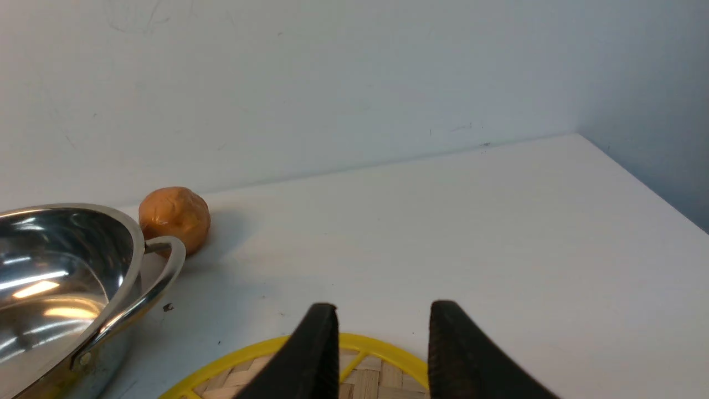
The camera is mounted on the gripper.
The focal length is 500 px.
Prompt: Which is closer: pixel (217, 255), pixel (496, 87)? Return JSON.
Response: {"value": "pixel (217, 255)"}

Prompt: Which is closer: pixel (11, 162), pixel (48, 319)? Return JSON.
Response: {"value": "pixel (48, 319)"}

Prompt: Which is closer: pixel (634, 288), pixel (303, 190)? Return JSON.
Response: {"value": "pixel (634, 288)"}

